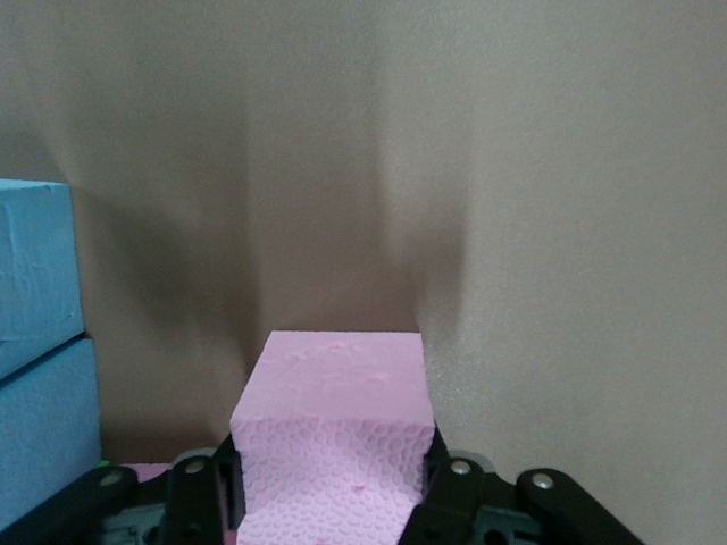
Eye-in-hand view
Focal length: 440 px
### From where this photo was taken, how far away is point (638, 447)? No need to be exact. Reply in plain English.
The camera depth at point (638, 447) is 189 mm.

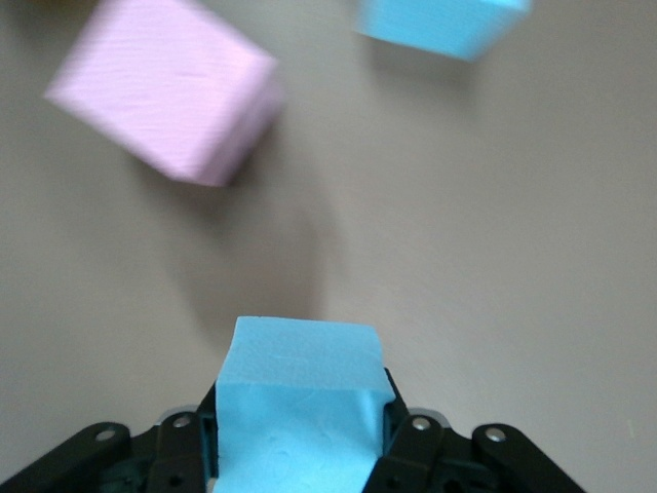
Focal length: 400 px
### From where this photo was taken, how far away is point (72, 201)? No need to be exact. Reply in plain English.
The camera depth at point (72, 201) is 219 mm.

